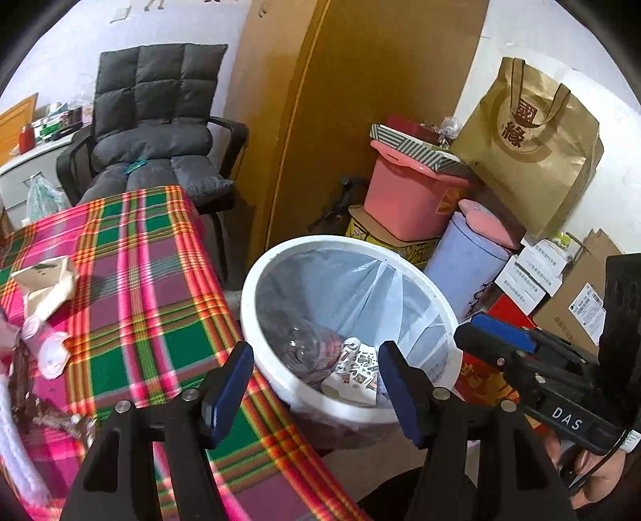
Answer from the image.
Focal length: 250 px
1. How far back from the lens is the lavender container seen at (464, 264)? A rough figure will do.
About 0.50 meters from the camera.
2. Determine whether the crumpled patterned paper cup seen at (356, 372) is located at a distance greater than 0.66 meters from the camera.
Nope
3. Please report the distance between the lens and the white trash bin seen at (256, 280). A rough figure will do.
It's 0.23 meters away.
